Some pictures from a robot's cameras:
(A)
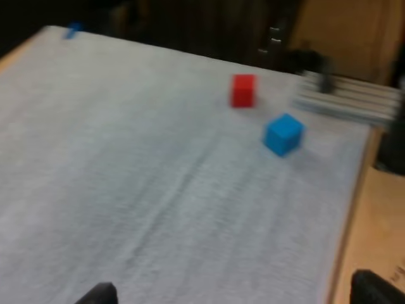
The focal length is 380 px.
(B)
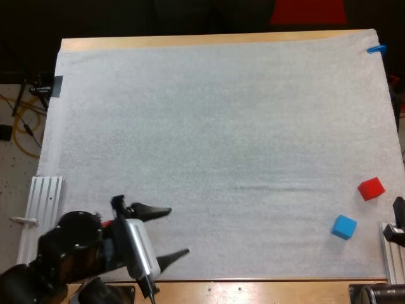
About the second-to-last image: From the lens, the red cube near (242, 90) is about 534 mm away.
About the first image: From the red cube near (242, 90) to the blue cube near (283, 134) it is 99 mm.
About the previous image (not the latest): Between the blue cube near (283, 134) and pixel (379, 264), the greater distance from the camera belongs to the blue cube near (283, 134).
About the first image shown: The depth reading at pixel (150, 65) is 569 mm.
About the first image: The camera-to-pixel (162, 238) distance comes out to 429 mm.
